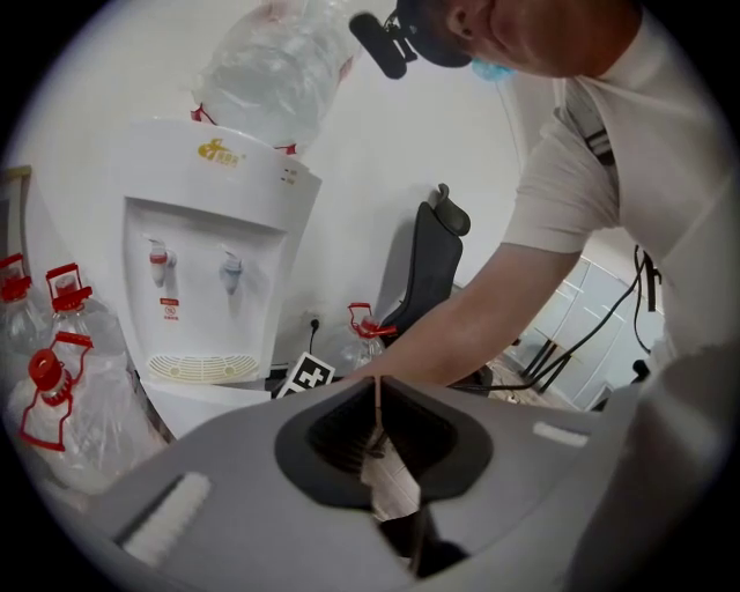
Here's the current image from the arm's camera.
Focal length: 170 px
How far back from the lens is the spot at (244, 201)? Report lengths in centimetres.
18.5 centimetres
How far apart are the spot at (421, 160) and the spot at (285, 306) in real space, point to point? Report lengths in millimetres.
823 millimetres
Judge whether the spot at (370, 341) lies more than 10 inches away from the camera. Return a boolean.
True
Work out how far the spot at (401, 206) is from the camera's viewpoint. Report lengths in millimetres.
690 millimetres
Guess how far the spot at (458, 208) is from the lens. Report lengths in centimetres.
81.4 centimetres
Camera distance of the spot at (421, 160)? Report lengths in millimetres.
619 millimetres
